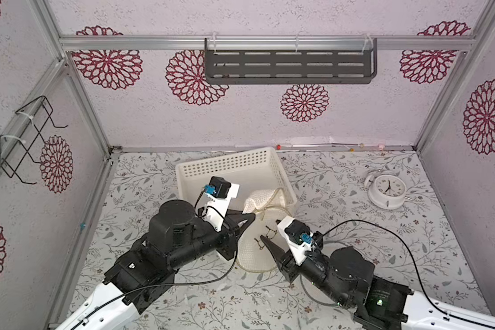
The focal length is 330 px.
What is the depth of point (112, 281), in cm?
49.2
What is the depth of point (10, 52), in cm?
77.4
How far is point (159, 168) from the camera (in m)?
1.178
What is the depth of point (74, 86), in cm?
103.1
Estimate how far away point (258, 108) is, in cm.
116.5
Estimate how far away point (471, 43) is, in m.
0.947
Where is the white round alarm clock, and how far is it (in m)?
(386, 191), 1.059 m
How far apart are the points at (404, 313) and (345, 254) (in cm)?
12.7
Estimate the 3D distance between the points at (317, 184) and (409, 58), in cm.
48.4
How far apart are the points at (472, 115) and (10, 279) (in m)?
1.329
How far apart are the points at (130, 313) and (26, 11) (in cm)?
82.0
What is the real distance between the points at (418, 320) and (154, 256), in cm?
42.3
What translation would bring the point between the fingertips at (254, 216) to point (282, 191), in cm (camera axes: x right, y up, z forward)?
6.2, 4.9, 5.1
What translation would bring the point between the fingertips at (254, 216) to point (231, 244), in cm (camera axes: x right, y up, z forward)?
-4.2, -4.0, -9.1
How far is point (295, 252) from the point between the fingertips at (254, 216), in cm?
12.5
